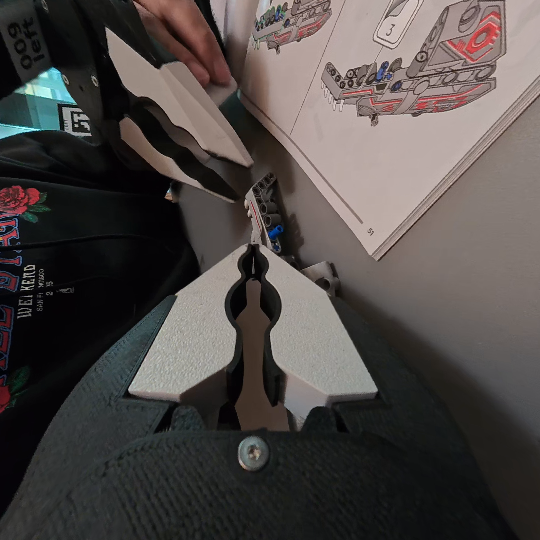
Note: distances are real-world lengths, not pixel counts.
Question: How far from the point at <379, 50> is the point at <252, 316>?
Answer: 18.8 centimetres

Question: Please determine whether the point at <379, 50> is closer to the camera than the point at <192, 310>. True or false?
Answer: false

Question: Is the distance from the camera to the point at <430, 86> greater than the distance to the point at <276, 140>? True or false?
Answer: false

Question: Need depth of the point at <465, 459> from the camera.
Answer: 5.6 centimetres

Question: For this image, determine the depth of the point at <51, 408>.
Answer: 21.8 centimetres

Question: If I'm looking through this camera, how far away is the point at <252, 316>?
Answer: 23.2 centimetres

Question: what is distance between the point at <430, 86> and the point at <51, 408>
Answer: 33.3 centimetres

